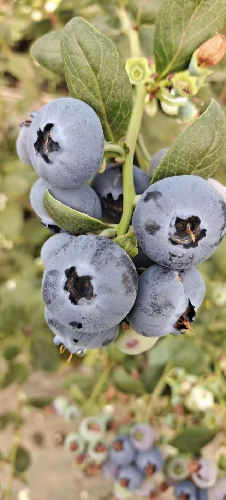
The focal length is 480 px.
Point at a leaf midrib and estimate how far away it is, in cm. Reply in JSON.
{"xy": [97, 87], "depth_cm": 9.8}
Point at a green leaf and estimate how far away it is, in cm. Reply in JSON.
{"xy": [97, 76], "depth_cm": 9.8}
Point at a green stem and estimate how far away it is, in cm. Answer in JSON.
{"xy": [133, 128], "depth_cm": 11.1}
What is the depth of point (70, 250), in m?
0.084
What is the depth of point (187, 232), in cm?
8.3
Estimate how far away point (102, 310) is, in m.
0.082
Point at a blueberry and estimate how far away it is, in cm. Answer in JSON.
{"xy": [89, 283], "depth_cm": 8.2}
